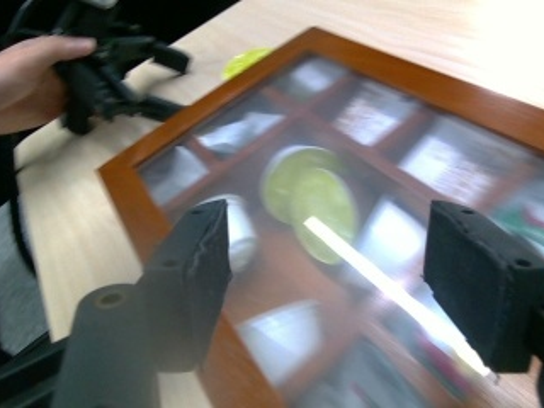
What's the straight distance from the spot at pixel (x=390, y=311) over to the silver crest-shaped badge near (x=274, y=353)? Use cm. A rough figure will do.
Not in frame.
How far from the lime-yellow disc near (x=310, y=199) is the spot at pixel (x=376, y=279)? Use cm. A rough figure will do.
6
Pick the farther one: the spot at pixel (x=323, y=41) or the spot at pixel (x=354, y=327).
spot at pixel (x=323, y=41)
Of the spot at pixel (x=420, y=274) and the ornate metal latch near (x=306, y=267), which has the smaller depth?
Ornate metal latch not visible.
